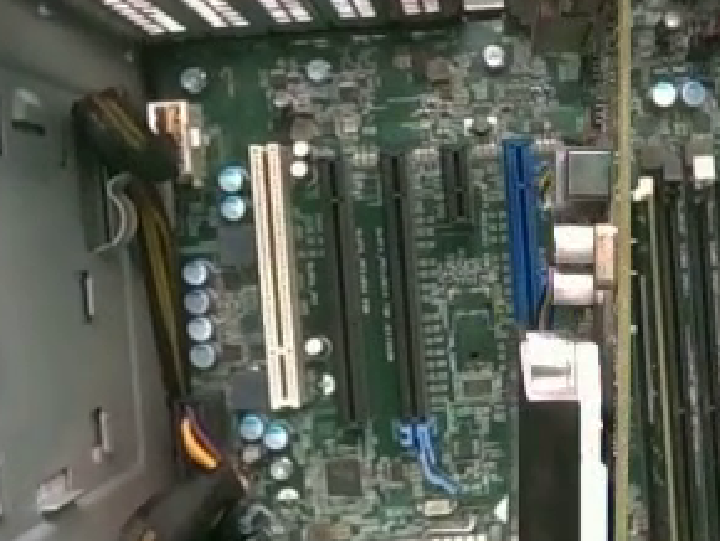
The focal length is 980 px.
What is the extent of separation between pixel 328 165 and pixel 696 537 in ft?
0.576

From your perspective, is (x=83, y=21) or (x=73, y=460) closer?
(x=73, y=460)

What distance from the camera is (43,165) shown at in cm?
26.4

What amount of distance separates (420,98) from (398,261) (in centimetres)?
5.6

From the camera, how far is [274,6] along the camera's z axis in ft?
0.995

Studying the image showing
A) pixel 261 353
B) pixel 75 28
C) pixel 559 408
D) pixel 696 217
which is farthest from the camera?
pixel 261 353

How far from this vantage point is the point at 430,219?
330mm

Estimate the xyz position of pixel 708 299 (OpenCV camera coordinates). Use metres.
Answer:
(0.117, 0.010, 0.315)

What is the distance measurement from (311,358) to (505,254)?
7.4 centimetres

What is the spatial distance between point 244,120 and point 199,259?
0.049 m

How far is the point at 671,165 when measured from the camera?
11.86 inches

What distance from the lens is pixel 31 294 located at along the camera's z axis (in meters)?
0.253

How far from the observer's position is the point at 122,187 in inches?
11.80

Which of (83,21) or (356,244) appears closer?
(83,21)

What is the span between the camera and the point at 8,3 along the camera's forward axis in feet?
0.821

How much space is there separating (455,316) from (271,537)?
0.098 metres

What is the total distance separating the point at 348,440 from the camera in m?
0.335

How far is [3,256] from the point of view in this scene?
0.240 m

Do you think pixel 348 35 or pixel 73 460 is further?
pixel 348 35

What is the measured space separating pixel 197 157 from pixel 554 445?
219 millimetres

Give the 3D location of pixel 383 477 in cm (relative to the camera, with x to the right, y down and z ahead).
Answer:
(0.9, 7.0, 33.4)

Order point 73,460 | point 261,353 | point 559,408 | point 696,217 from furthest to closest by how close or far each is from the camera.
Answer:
point 261,353, point 696,217, point 73,460, point 559,408

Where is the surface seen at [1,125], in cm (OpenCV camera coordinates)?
(-8.3, -3.4, 24.4)
